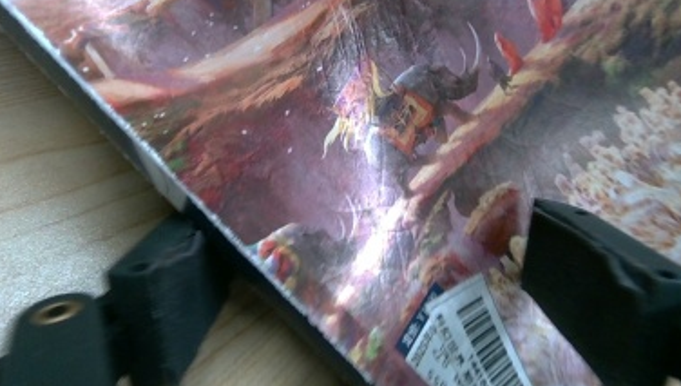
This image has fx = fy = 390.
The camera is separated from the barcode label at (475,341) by 9 cm.
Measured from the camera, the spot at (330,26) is 9 cm away.
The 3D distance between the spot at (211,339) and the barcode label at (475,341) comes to 6 cm.
